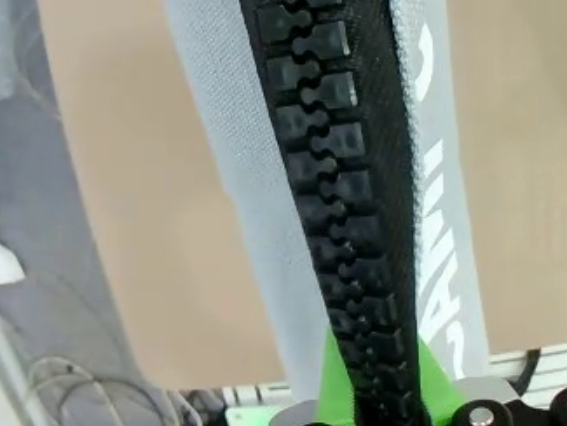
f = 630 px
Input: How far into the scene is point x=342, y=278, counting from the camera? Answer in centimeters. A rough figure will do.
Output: 11 centimeters.
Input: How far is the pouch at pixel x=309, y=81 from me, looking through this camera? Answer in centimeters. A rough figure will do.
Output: 9 centimeters.
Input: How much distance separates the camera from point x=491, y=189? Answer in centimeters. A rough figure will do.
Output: 51 centimeters.
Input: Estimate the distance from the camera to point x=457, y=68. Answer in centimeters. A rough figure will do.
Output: 47 centimeters.
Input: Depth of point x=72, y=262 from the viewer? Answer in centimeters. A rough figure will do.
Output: 162 centimeters.
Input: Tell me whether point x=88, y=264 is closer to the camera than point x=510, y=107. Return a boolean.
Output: False
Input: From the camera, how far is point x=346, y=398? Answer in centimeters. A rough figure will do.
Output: 12 centimeters.
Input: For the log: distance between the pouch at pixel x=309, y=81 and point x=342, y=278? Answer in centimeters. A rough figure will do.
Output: 3 centimeters.
